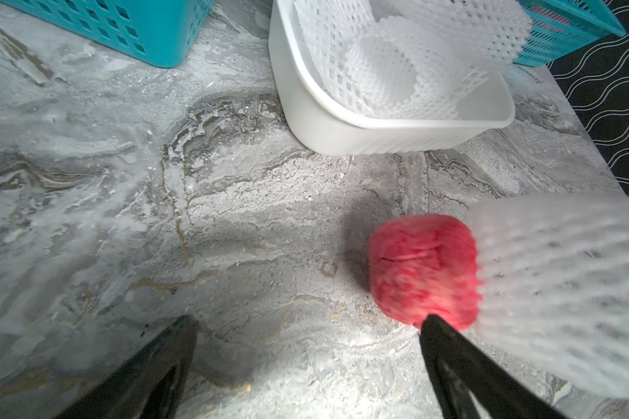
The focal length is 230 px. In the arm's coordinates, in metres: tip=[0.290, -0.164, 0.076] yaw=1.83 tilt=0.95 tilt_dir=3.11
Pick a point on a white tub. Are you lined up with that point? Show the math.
White tub: at (342, 133)
Where the gripper would land if lowered straight down: (272, 324)
Error right in the picture ~ 0.031 m
Error up in the picture ~ 0.115 m
Picture right, in the arm's axes = (cos(yaw), sin(yaw)) = (cos(1.83), sin(1.83)) = (-0.256, 0.967)
Picture up, in the arm's axes = (-sin(yaw), cos(yaw)) = (-0.967, -0.256)
Move = error right * picture right + error up * picture up = 0.031 * (-0.256, 0.967) + 0.115 * (-0.967, -0.256) = (-0.119, 0.001) m
New position = tip + move = (0.290, -0.164) + (-0.119, 0.001) = (0.171, -0.163) m
Length of the move = sqrt((-0.119)**2 + 0.001**2) = 0.119 m
Lined up (within 0.02 m)? 0.119 >= 0.02, so no
